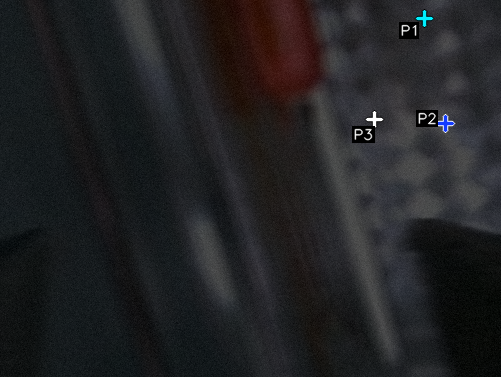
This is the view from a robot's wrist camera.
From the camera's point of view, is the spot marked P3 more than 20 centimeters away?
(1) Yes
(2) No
(1) Yes
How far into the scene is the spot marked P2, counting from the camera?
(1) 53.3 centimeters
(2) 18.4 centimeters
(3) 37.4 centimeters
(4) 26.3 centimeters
(4) 26.3 centimeters
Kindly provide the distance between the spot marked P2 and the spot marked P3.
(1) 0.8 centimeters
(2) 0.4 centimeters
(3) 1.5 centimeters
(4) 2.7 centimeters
(4) 2.7 centimeters
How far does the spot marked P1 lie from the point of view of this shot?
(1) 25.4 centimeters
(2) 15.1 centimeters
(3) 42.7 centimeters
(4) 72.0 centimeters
(1) 25.4 centimeters
